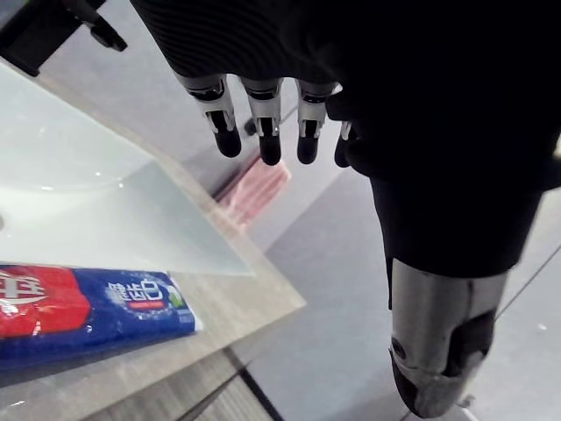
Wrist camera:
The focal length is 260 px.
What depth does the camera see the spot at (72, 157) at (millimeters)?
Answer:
roughly 358mm
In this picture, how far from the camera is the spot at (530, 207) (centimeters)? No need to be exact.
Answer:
roughly 6cm
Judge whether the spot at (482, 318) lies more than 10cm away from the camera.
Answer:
no
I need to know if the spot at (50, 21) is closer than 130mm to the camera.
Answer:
no
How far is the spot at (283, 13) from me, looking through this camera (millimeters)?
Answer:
roughly 61mm
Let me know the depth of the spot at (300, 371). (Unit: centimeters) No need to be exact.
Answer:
roughly 125cm
